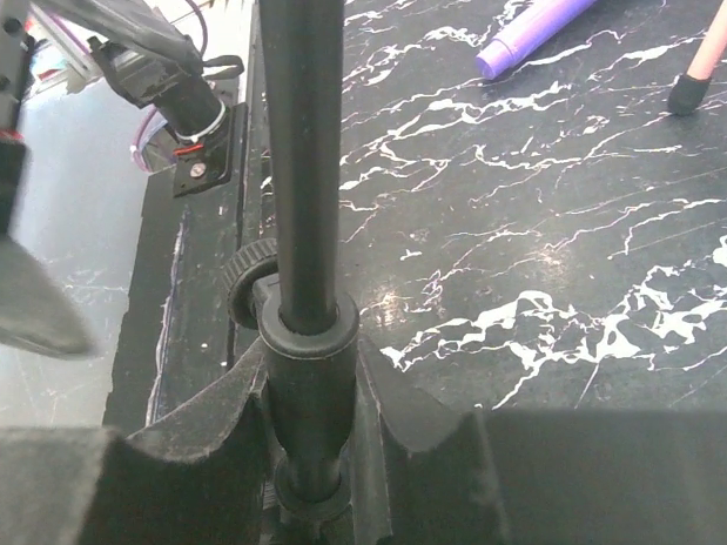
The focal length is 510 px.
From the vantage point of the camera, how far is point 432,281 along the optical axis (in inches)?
14.76

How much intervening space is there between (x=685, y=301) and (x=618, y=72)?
20.5 centimetres

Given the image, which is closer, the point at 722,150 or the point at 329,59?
the point at 329,59

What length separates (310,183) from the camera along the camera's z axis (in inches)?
2.85

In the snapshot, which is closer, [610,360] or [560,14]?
[610,360]

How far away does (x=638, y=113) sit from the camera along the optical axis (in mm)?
389

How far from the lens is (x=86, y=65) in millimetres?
796

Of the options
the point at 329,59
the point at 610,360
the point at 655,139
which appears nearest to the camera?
the point at 329,59

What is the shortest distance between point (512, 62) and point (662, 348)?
0.884 feet

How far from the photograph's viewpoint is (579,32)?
45.4cm

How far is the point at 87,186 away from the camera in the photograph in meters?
0.618

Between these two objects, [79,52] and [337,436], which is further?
[79,52]

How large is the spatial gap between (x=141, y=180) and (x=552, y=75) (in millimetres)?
446

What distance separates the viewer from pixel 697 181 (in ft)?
1.135

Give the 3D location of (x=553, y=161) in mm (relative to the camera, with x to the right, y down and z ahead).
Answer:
(141, -83, 393)

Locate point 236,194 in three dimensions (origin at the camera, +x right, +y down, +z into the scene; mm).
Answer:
(-130, -80, 511)

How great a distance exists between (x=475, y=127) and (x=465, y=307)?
170 millimetres

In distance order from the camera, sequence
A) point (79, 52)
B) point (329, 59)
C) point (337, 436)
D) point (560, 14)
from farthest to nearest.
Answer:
point (79, 52) > point (560, 14) > point (337, 436) > point (329, 59)

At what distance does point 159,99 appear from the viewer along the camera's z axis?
508 mm

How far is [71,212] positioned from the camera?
602 millimetres

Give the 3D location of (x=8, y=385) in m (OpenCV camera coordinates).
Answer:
(-0.356, 0.114, 0.478)

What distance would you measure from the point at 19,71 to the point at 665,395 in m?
0.338

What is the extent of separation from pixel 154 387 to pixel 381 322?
0.651ft
